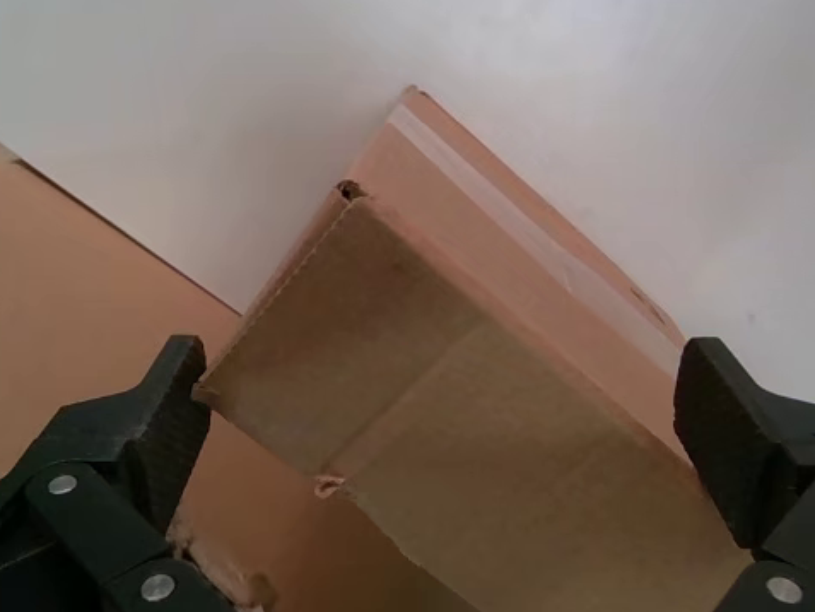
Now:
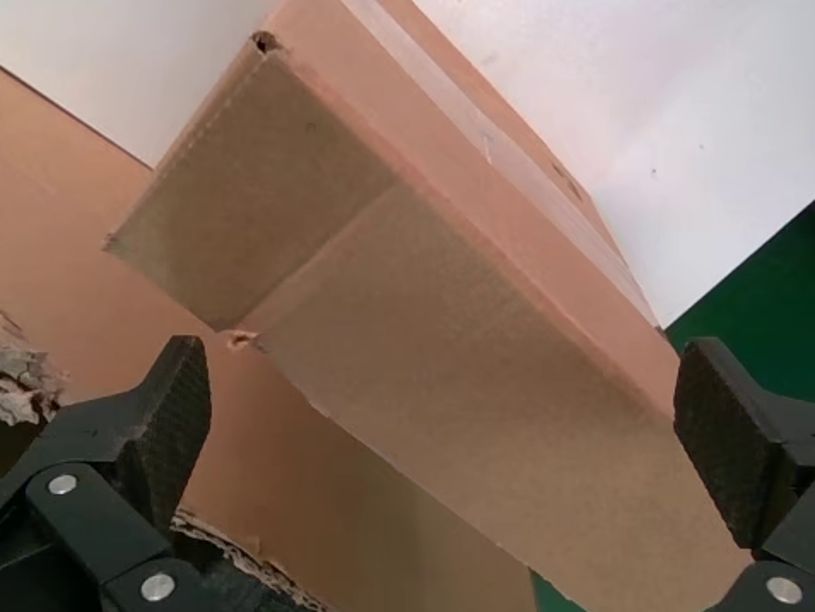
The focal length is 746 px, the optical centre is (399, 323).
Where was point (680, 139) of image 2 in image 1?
[776, 287]
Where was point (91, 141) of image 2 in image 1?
[197, 297]
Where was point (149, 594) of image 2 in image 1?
on the gripper
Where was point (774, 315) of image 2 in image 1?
out of view
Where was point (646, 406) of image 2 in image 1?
out of view
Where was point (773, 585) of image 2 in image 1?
on the gripper
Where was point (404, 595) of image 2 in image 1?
out of view
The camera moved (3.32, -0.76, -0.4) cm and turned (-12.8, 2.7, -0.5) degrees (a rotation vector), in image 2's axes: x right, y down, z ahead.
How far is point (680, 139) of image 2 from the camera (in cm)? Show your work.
Same point in image 1: (776, 287)
Lens distortion: small
Without the rotation = (776, 287) rotated by (12.8, -2.7, 0.5) degrees = (746, 121)
Shift in x = 746 − 680 = 66 px
Pixels from centre = 746 − 399 = 347 px
Depth = (focal length × move right − pixels from centre × move ahead) ÷ shift = (746 × 3.32 − 347 × (-0.4)) ÷ 66 = (2476.72 − (-138.8)) ÷ 66 = 2615.52 ÷ 66 = 39.6 cm
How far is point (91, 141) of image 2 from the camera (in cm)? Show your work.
Same point in image 1: (197, 297)
Lens distortion: small
Without the rotation = (197, 297) rotated by (12.8, -2.7, 0.5) degrees = (152, 122)
Shift in x = 152 − 91 = 61 px
Pixels from centre = 152 − 399 = -247 px
Depth = (focal length × move right − pixels from centre × move ahead) ÷ shift = (746 × 3.32 − (-247) × (-0.4)) ÷ 61 = (2476.72 − 98.8) ÷ 61 = 2377.92 ÷ 61 = 39.0 cm
